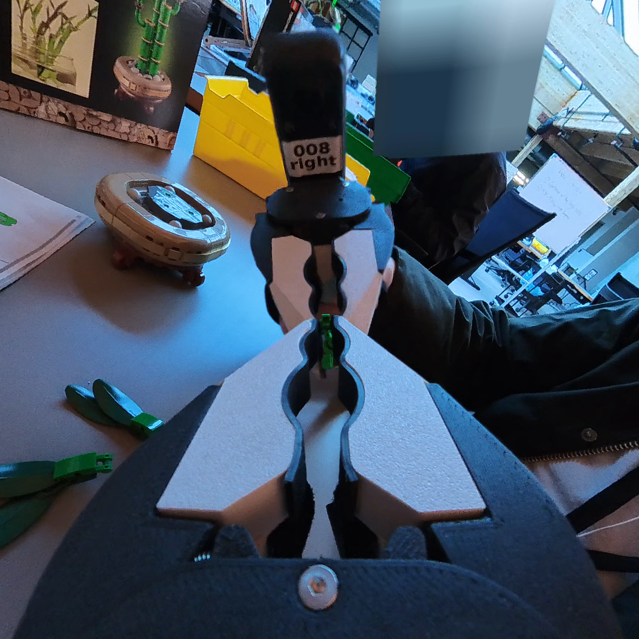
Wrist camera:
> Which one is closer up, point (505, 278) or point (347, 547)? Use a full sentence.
Between point (505, 278) and point (347, 547), the one more in the foreground is point (347, 547).
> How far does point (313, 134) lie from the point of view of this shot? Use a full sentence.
The distance between the lens and point (313, 134) is 8.9 inches.
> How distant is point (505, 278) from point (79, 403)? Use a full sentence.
Point (79, 403) and point (505, 278) sit about 213.1 inches from each other.
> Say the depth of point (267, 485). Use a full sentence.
The estimated depth of point (267, 485) from the camera is 2.6 inches.
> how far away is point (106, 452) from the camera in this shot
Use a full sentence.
The distance between the lens and point (106, 452) is 7.0 inches.
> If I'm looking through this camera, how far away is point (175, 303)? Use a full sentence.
The estimated depth of point (175, 303) from the camera is 11.4 inches.
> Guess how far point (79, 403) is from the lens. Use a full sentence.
The distance between the lens and point (79, 403) is 7.3 inches.
